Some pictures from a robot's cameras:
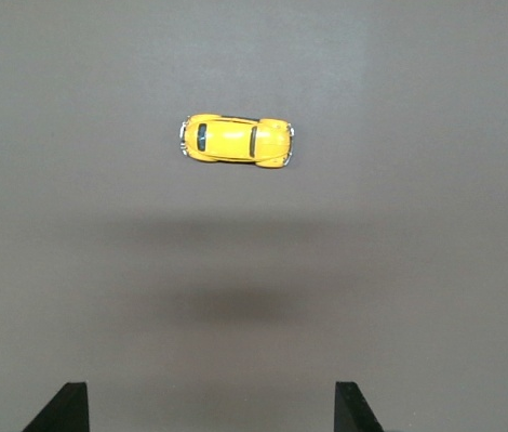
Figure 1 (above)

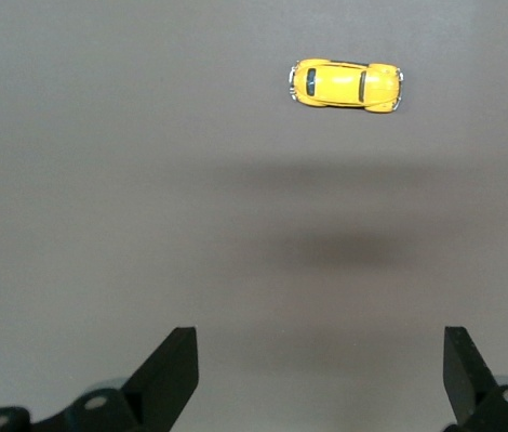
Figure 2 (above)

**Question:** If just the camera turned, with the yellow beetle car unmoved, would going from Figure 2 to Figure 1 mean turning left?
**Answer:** no

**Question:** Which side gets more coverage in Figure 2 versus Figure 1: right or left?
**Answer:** left

